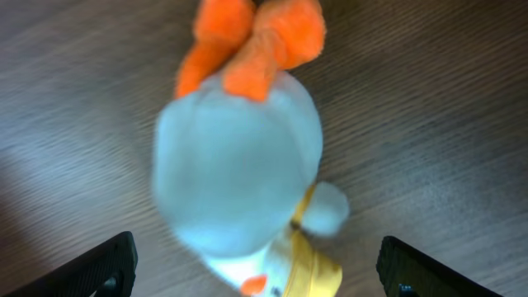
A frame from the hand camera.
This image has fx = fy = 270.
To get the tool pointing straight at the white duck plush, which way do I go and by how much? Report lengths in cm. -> Left: 0.7cm, up: 1.2cm.
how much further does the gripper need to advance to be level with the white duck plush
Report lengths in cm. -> 1.2cm.
